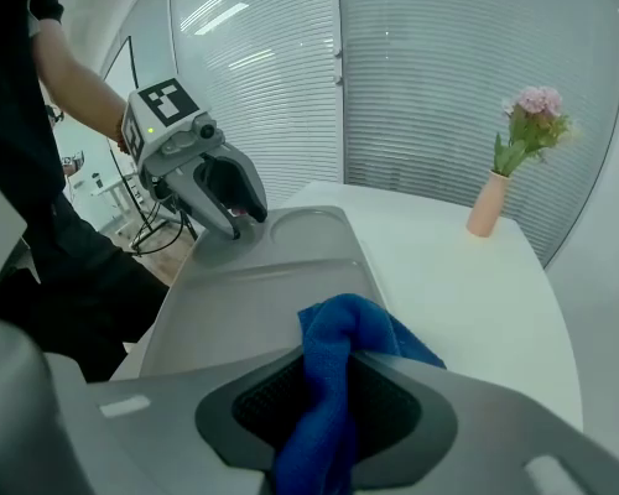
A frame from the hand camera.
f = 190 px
Determine the distance from the blue cloth at pixel (336, 357) to the surface at (291, 163).
96.0 cm
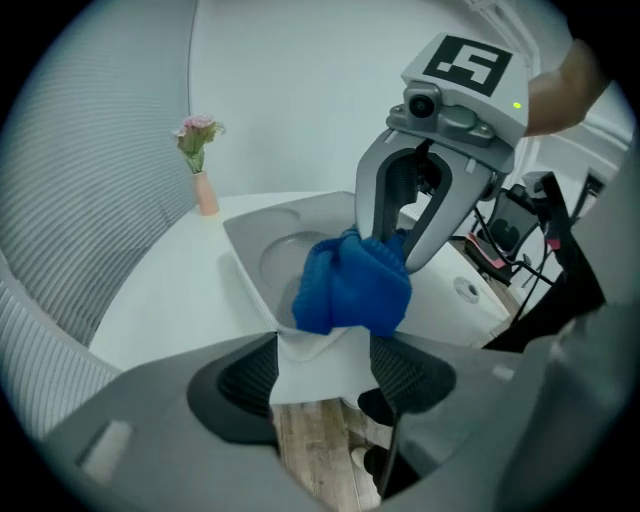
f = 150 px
Determine the distance from the surface at (281, 173) to the little pink flower vase at pixel (205, 192).
63.5 cm
